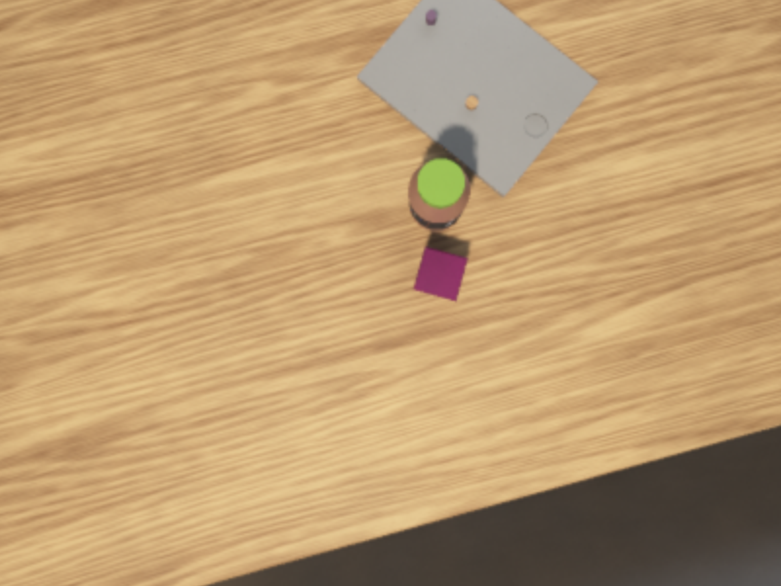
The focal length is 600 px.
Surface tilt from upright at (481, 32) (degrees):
90
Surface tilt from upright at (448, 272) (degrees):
90
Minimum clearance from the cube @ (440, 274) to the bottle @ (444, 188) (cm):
1.5
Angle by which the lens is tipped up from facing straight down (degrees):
3
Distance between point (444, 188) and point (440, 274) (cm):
8.6
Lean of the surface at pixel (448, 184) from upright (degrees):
90
